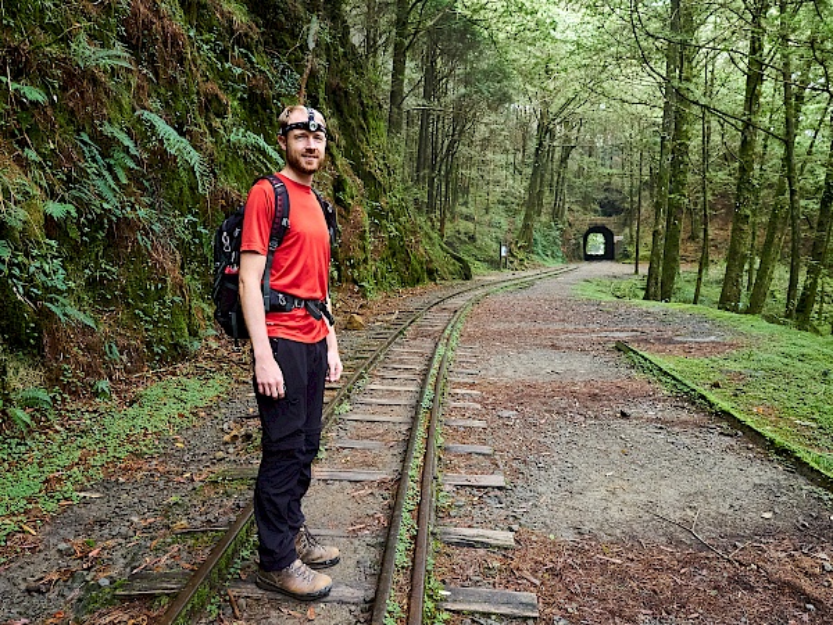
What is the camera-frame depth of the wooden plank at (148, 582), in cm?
309.6
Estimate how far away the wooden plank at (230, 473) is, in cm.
452.3
